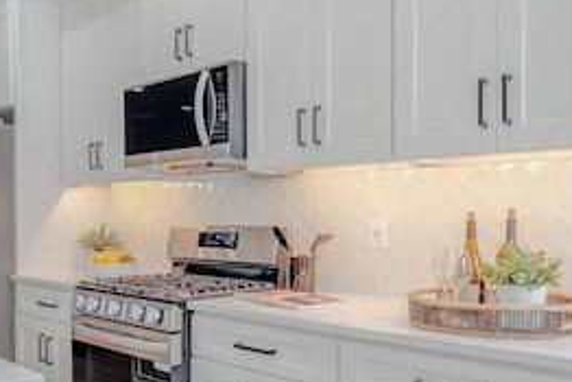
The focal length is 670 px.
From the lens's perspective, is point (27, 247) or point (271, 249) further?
point (27, 247)

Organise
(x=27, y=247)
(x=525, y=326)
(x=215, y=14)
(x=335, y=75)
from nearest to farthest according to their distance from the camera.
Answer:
(x=525, y=326), (x=335, y=75), (x=215, y=14), (x=27, y=247)

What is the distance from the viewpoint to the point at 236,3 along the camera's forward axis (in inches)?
108

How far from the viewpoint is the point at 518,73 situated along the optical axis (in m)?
1.96

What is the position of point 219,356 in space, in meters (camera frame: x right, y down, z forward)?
(-0.24, 0.60, 2.37)

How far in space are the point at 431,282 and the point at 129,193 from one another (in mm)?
2005

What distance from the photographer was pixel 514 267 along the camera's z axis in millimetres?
1871

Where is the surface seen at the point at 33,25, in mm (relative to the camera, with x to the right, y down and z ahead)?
(-1404, -914, 3662)

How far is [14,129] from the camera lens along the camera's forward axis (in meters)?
3.66

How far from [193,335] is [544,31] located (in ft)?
4.96

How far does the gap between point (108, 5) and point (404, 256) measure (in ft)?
6.58

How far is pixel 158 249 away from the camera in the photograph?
3609 mm

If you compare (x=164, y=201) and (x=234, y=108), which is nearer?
(x=234, y=108)

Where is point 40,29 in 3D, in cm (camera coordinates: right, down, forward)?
(-138, -90, 369)

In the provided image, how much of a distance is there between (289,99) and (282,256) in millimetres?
703

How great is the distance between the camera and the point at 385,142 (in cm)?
223

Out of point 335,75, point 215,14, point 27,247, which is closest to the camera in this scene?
point 335,75

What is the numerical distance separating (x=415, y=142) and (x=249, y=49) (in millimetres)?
859

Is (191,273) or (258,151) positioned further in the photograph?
(191,273)

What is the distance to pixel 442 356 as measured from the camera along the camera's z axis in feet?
5.80

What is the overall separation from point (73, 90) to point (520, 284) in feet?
8.78

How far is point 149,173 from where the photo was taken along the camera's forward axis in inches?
126

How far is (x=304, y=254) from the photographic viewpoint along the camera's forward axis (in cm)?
283
